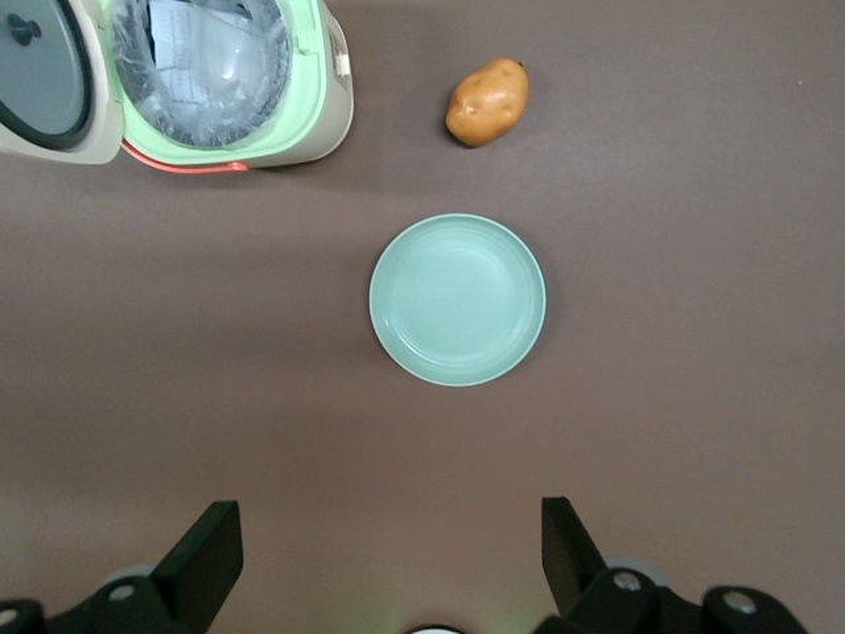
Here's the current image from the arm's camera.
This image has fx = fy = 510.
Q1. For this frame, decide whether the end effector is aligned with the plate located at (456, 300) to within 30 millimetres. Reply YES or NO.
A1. NO

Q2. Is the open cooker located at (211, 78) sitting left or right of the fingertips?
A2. left

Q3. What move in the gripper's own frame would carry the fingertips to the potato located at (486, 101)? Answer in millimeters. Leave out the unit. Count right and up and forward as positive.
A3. (65, 220, 372)

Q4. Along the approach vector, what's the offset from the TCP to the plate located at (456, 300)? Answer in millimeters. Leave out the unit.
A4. 442

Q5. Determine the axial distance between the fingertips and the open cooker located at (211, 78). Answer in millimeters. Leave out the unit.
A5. 259

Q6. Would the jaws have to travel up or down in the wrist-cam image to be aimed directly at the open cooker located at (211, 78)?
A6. up

